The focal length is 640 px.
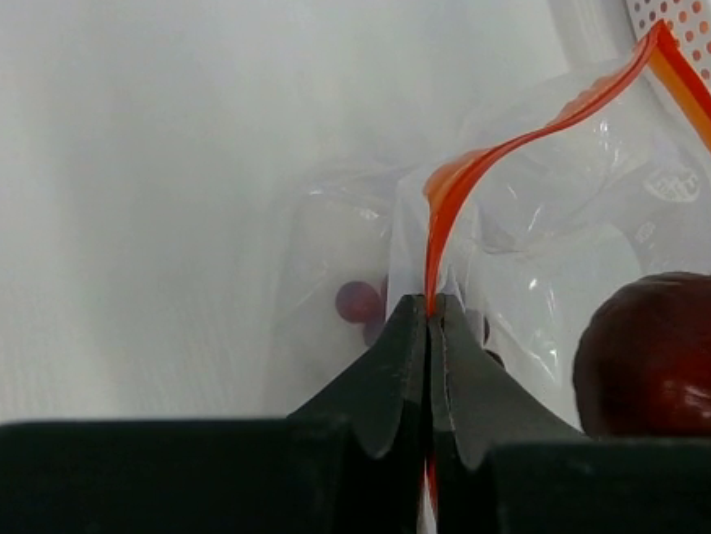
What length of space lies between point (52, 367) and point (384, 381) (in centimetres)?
22.6

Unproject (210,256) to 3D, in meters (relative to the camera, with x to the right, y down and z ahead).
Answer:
(-0.065, -0.005, 0.300)

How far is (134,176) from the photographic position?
0.295m

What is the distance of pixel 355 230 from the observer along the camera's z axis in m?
0.319

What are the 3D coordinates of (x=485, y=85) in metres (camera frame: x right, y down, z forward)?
(0.073, -0.102, 0.347)

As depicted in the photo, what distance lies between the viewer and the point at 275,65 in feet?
1.042

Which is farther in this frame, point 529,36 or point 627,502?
point 529,36

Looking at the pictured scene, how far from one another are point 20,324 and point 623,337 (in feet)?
0.798

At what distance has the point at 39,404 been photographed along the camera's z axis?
277mm

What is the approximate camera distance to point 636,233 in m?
0.372

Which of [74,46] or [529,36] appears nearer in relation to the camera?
[74,46]

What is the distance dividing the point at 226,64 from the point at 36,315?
141 mm

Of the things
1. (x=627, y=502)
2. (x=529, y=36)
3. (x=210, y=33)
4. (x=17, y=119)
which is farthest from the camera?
(x=529, y=36)

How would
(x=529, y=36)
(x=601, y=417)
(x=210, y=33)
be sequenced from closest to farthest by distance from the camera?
(x=601, y=417)
(x=210, y=33)
(x=529, y=36)

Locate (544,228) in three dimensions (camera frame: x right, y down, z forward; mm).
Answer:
(108, -22, 354)

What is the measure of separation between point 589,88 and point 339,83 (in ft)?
0.496

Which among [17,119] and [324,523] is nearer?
[324,523]

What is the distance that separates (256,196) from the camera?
0.308 meters

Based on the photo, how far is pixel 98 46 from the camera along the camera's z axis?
0.298m

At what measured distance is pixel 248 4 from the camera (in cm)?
31.8

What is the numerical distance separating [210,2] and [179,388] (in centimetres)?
18.4

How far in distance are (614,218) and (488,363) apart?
0.302m

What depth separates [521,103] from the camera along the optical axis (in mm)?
352
